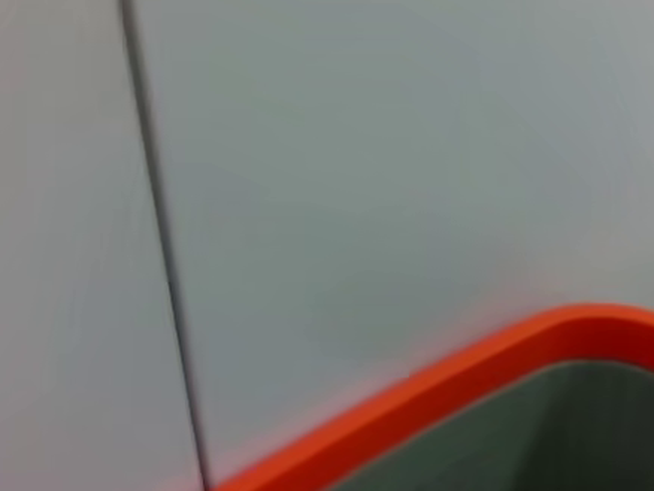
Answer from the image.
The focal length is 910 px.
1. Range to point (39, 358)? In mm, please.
250 mm
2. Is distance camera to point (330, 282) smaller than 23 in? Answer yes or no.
yes
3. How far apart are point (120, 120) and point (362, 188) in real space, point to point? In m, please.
0.092 m
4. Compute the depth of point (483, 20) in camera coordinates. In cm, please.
30.1 cm
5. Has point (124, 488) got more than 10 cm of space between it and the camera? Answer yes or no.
yes
